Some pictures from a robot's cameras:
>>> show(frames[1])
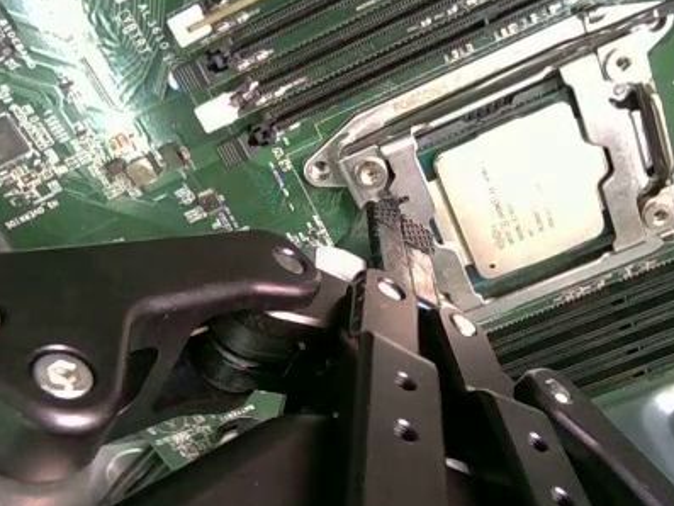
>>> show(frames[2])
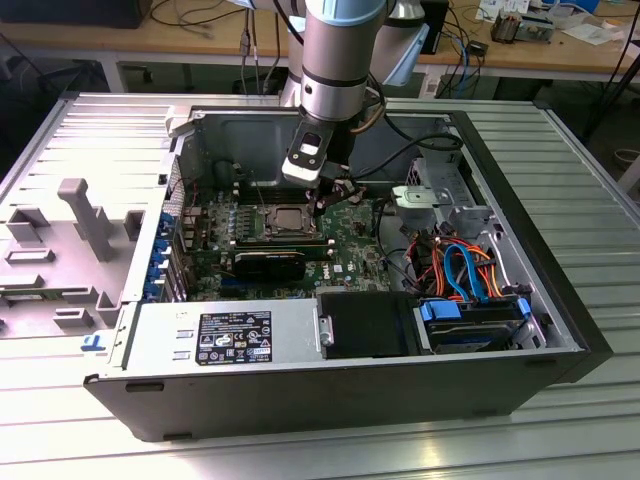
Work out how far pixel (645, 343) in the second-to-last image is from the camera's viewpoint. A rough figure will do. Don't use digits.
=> Twenty-two centimetres.
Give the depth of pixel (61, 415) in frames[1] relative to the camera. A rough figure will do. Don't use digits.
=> Seven centimetres.
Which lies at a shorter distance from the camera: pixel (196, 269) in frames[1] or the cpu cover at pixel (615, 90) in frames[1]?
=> Pixel (196, 269) in frames[1].
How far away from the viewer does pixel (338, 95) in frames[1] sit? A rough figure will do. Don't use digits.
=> Eighteen centimetres.
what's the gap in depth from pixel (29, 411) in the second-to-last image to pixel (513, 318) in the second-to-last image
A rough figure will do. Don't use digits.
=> Fourteen centimetres.
